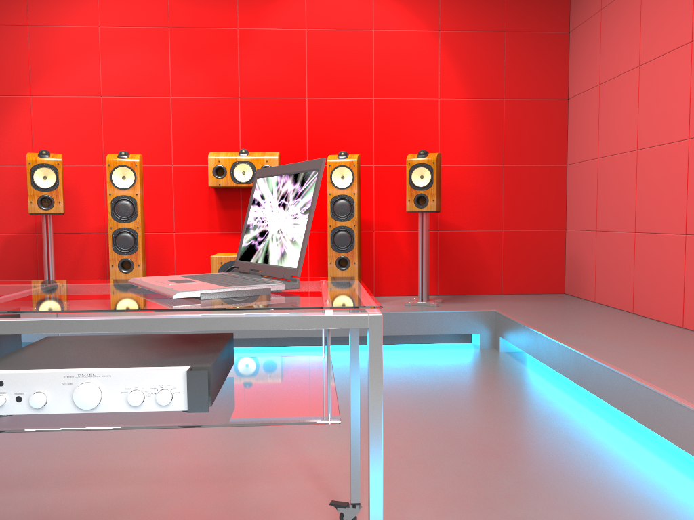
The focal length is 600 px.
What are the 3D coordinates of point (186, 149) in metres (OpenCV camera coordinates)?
(-1.19, -0.82, 4.46)

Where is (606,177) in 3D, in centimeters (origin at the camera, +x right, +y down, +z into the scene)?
(174, -55, 402)

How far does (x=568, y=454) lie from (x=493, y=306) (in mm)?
1958

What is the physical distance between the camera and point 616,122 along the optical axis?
3.89 m

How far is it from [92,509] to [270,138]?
10.5 feet

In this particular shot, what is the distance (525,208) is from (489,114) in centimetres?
77

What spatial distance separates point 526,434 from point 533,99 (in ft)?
9.95

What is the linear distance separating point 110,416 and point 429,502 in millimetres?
1051

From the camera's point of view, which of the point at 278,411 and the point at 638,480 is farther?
the point at 638,480

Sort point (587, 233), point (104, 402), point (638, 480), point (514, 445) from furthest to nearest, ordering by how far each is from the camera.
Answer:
point (587, 233)
point (514, 445)
point (638, 480)
point (104, 402)

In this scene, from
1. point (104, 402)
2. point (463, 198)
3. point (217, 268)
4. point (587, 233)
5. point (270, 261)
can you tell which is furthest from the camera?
point (463, 198)

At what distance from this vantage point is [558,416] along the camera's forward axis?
255cm

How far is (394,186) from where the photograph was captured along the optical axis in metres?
4.57

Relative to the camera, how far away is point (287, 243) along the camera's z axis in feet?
4.42

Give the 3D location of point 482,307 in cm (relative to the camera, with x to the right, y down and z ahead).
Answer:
(90, 32, 400)

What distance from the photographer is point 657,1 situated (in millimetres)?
3413

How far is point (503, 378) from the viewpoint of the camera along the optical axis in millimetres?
3161

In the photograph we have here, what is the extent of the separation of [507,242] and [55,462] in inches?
138

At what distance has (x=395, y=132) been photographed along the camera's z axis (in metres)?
4.54

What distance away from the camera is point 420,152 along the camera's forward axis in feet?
13.2

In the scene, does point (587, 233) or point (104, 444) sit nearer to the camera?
point (104, 444)

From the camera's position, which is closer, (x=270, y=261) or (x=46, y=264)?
(x=270, y=261)

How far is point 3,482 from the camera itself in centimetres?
194
